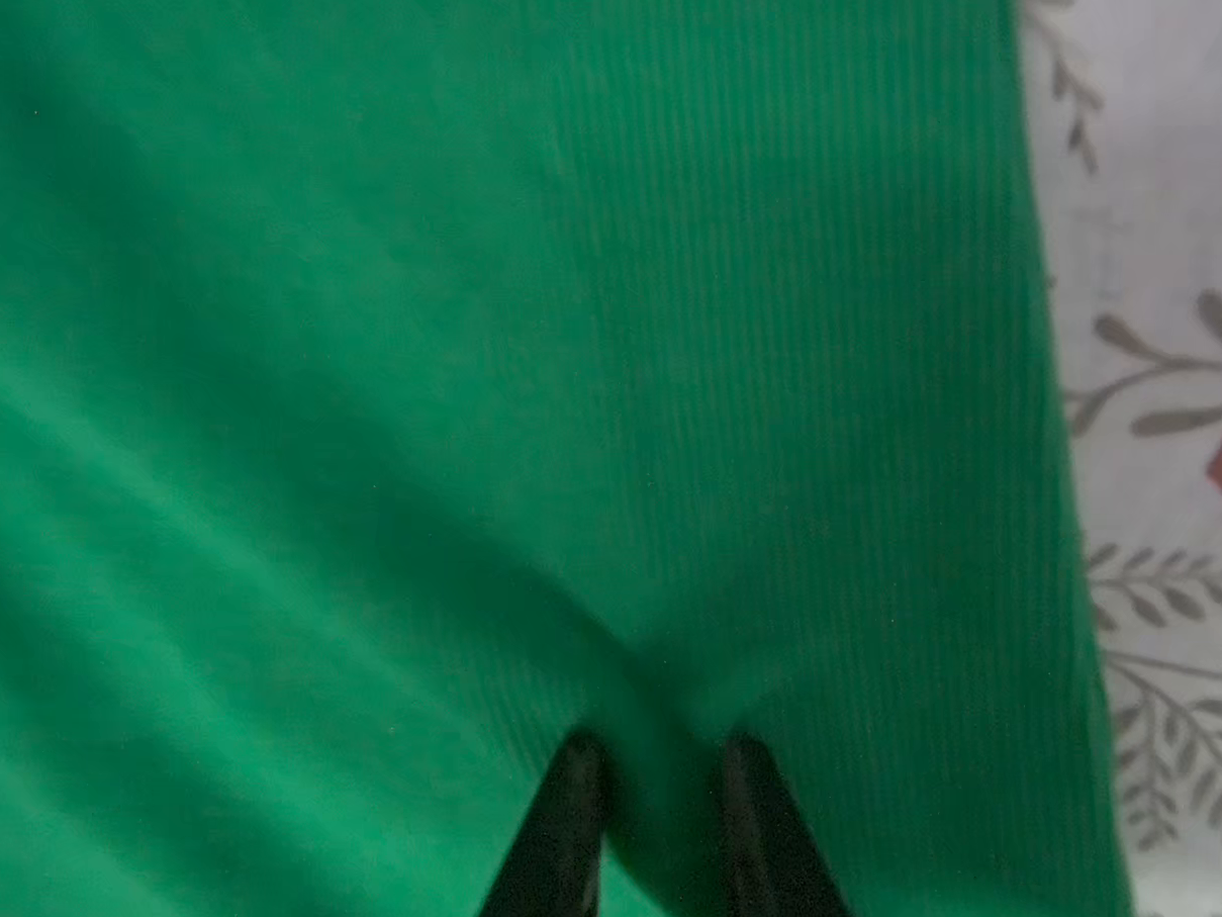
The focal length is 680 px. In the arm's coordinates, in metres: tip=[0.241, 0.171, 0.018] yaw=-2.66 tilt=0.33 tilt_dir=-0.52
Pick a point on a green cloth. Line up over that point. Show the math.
Green cloth: at (377, 355)
Going straight down, the gripper lands at: (661, 763)
Offset right in the picture ≈ -0.036 m
Offset up in the picture ≈ 0.055 m
Picture right, in the arm's axes = (cos(yaw), sin(yaw)) = (cos(-2.66), sin(-2.66)) = (-0.886, -0.463)
Picture up, in the arm's axes = (-sin(yaw), cos(yaw)) = (0.463, -0.886)
Move = offset right × picture right + offset up × picture up = -0.036 × (-0.886, -0.463) + 0.055 × (0.463, -0.886) = (0.057, -0.032) m
Target = tip + move = (0.241, 0.171) + (0.057, -0.032) = (0.298, 0.139) m
Distance to move = √(0.057² + (-0.032)²) = 0.065 m
Lined up already (within 0.02 m)? 0.065 ≥ 0.02, so no
